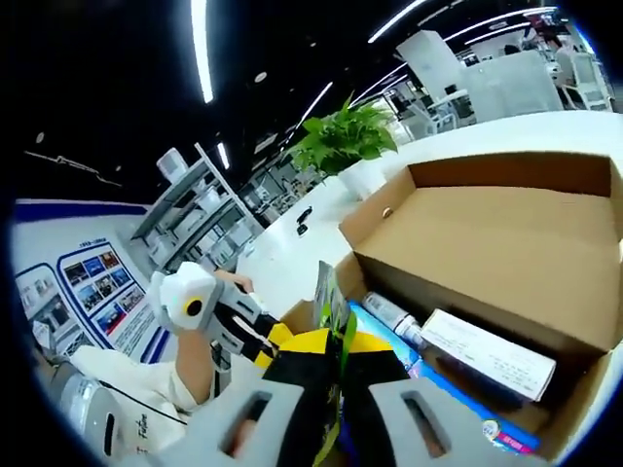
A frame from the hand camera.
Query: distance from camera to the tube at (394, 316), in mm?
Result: ~210 millimetres
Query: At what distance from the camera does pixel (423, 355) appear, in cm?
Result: ~17.5 centimetres
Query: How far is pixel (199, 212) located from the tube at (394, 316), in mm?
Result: ~3741 millimetres
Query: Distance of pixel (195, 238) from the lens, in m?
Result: ~2.278 metres
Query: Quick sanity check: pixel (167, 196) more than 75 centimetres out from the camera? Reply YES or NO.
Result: YES
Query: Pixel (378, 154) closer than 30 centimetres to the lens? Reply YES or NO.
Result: NO
